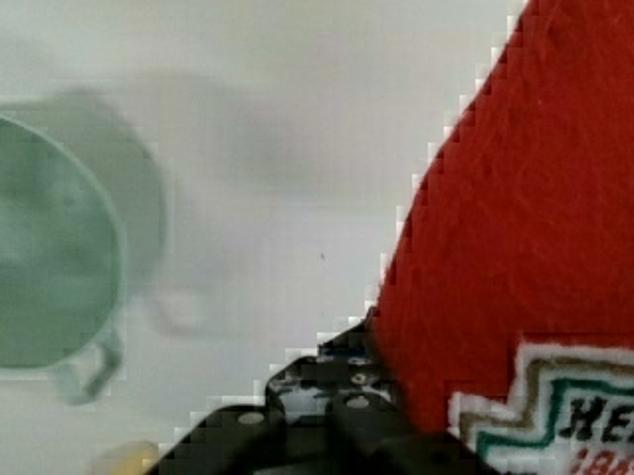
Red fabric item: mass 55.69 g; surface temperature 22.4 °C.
Q: Compute the depth of the teal cup at (20, 238) in camera coordinates.
A: Looking through the camera, the teal cup at (20, 238) is about 35.5 cm away.
Q: Which one's nearer, point (401, 117) or point (607, 400)?
A: Comparing how far point (401, 117) and point (607, 400) are from the camera, the nearer is point (607, 400).
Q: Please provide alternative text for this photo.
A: A black gripper beside a red fabric item with an embroidered patch, with a pale green cup on a white surface to the left.
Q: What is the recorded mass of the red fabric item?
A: 55.69 g
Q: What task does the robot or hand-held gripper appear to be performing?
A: It appears to be handling a piece of red fabric above a white surface.
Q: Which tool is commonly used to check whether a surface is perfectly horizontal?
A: A spirit level
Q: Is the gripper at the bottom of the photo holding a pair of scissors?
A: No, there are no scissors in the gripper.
